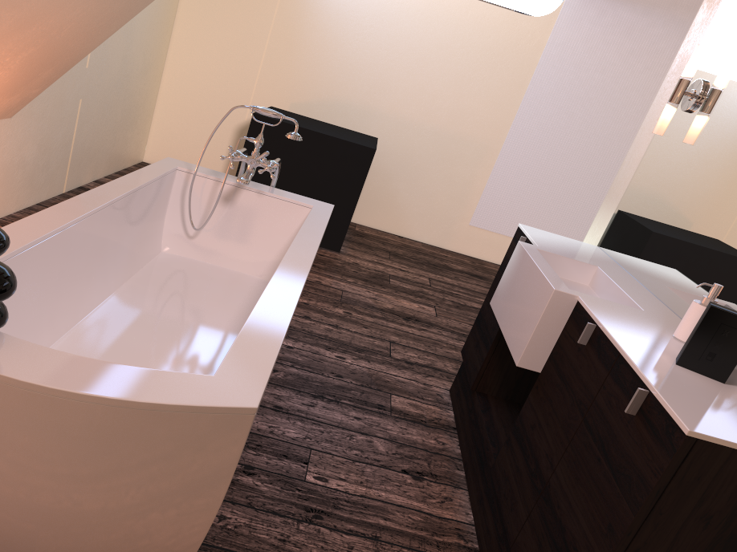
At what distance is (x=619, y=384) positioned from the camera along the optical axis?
1.68 m

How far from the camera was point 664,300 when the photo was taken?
93.5 inches

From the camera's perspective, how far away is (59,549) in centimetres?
152

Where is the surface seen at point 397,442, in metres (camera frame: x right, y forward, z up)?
(0.11, 2.76, -0.65)

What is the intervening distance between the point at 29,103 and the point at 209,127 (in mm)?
2311

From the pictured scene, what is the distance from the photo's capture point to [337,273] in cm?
462

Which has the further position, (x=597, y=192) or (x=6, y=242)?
(x=597, y=192)

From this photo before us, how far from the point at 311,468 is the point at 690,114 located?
6.25 ft

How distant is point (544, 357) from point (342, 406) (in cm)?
101

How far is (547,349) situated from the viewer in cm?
218

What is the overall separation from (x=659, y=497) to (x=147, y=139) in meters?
5.44

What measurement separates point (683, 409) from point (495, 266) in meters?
4.77

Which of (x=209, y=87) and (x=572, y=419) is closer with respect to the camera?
(x=572, y=419)

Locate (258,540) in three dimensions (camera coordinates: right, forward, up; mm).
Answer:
(-317, 2001, -759)

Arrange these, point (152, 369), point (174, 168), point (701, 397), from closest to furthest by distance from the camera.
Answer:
point (152, 369) < point (701, 397) < point (174, 168)

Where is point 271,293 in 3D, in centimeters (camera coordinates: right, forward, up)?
(-27, 196, -5)

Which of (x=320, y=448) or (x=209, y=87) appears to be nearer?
(x=320, y=448)

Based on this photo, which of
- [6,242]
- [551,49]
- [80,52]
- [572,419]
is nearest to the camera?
[6,242]

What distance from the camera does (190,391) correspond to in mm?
1329

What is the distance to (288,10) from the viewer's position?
571cm

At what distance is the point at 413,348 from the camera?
12.3ft

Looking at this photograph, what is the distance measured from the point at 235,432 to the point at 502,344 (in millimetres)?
1680

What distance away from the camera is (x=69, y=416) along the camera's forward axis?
1240 millimetres
